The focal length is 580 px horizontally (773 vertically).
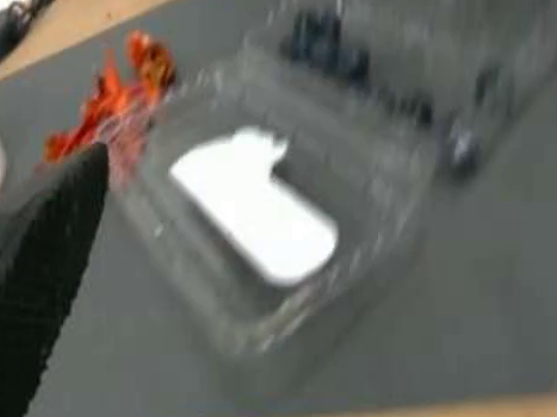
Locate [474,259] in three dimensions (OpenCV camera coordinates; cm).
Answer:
(8.1, 1.6, 24.0)

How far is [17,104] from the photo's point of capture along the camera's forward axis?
0.633 meters

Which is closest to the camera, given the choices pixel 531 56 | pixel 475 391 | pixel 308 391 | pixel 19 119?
pixel 475 391

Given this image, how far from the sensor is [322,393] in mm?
237

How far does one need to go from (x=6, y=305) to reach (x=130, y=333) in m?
0.240

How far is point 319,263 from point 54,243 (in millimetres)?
191

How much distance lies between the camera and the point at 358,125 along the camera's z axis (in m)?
0.331

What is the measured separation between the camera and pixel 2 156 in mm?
534

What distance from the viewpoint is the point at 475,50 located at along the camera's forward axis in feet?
1.061

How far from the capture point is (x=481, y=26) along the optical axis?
0.333 m

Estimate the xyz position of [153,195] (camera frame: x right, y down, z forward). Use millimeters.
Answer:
(-83, -7, 389)

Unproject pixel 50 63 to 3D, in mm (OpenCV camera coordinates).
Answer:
(-266, -128, 674)

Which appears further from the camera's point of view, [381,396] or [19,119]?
[19,119]

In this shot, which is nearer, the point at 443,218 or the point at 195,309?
the point at 443,218

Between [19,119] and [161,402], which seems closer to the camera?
[161,402]

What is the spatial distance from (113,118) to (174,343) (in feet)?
0.629

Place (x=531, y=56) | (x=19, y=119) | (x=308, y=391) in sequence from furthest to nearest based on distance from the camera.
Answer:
(x=19, y=119)
(x=531, y=56)
(x=308, y=391)

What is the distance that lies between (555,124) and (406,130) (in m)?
0.076

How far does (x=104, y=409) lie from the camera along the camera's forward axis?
0.964 feet

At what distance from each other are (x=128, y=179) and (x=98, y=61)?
23.0 centimetres

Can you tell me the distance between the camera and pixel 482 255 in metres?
0.239

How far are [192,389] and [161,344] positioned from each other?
0.117 feet

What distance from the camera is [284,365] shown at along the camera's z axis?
0.839 feet
